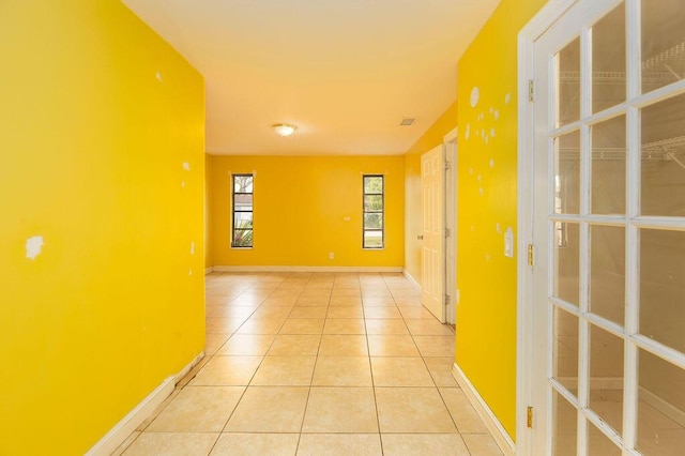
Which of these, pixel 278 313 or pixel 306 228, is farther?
pixel 306 228

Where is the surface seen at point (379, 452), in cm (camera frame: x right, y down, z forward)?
(21, 126, 184)

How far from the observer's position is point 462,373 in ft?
8.23

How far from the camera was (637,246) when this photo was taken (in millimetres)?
1009

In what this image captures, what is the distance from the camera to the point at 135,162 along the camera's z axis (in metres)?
2.05

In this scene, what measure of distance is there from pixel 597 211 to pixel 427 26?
1624 mm

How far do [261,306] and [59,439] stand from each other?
3.27m

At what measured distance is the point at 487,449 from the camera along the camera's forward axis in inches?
73.0

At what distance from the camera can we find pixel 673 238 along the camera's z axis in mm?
910

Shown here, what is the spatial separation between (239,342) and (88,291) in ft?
6.42

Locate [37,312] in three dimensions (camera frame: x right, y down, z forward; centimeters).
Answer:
(-131, 36, 140)

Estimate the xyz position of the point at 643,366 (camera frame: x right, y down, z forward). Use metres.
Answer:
(0.91, 0.42, 0.99)

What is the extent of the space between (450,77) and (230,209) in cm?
576

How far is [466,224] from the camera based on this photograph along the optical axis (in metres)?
2.50

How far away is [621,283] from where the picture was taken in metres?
1.07

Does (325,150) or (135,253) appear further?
(325,150)

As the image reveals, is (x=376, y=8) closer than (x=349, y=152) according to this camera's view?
Yes

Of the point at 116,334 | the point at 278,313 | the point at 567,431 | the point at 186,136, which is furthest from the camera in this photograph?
the point at 278,313

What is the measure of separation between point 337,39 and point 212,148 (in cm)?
504

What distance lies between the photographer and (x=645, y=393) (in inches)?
38.8

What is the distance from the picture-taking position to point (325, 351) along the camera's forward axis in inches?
125

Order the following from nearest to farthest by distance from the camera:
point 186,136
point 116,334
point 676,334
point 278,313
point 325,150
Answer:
point 676,334, point 116,334, point 186,136, point 278,313, point 325,150

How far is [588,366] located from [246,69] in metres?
2.99
